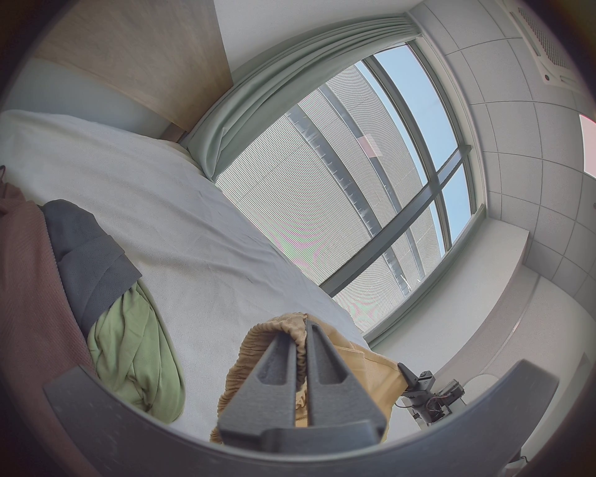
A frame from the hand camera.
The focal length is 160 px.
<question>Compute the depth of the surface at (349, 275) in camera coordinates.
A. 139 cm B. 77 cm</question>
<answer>A.</answer>
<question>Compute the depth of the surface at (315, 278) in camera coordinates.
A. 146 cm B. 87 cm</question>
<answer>A.</answer>
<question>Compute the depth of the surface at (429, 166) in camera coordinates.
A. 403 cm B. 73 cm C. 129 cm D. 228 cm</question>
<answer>C.</answer>
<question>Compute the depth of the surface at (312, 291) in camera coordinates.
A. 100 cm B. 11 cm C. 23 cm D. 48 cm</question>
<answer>A.</answer>
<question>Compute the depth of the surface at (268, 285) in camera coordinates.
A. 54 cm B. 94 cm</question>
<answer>A.</answer>
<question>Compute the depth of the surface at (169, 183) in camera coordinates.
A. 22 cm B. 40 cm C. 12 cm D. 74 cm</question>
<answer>B.</answer>
